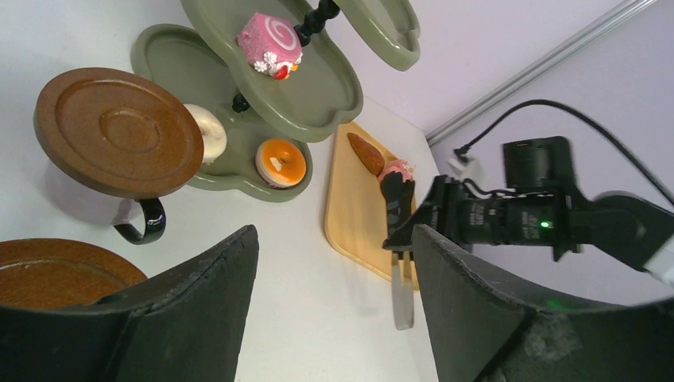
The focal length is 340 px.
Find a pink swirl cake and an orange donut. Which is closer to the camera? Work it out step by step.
Pink swirl cake: pixel (268, 40), depth ≈ 31.7 cm
Orange donut: pixel (279, 158), depth ≈ 44.8 cm
Depths: 31.7 < 44.8
Closer: pink swirl cake
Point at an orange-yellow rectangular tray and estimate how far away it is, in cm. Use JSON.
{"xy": [354, 206], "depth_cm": 57.4}
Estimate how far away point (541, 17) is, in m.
0.727
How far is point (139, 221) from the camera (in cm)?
29.2
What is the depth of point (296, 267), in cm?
42.6
